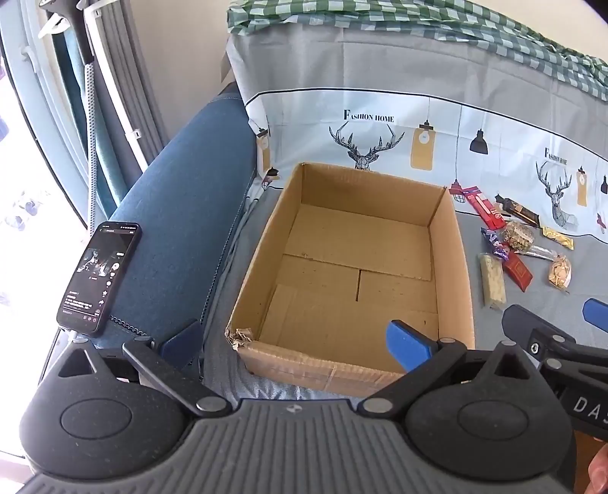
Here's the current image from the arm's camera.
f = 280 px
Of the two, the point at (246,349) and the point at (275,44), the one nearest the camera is the point at (246,349).
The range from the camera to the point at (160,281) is 328 millimeters.
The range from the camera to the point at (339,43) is 526 millimeters.
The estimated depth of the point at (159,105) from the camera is 869 millimeters.
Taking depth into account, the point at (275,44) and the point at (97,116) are 539 millimeters apart.
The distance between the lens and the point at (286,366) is 295 millimeters.
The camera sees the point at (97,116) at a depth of 594 millimeters.
